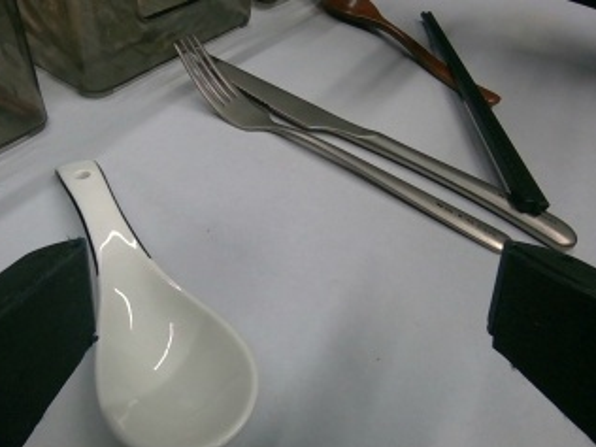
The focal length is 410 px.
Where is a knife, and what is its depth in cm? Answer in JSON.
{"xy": [544, 227], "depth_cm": 19.3}
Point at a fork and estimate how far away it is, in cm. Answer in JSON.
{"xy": [236, 108], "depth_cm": 22.3}
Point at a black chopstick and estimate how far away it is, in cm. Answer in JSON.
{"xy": [525, 193], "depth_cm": 19.6}
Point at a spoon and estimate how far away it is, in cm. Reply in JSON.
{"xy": [176, 363], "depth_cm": 12.3}
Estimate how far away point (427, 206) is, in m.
0.194
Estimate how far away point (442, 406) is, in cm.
13.6
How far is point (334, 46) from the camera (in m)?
0.295
